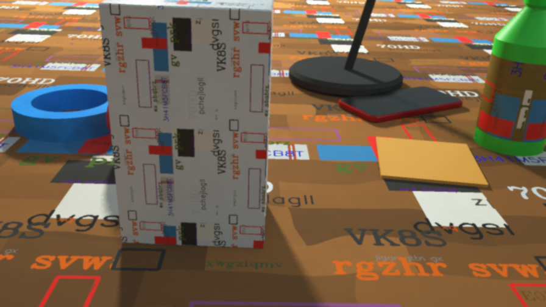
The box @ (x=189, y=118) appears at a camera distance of 31.3 centimeters.
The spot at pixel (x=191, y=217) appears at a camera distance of 34.1 centimeters.
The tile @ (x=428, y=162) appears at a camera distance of 48.2 centimeters.
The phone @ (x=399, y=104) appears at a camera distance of 61.7 centimeters.
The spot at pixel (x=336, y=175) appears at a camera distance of 45.6 centimeters.
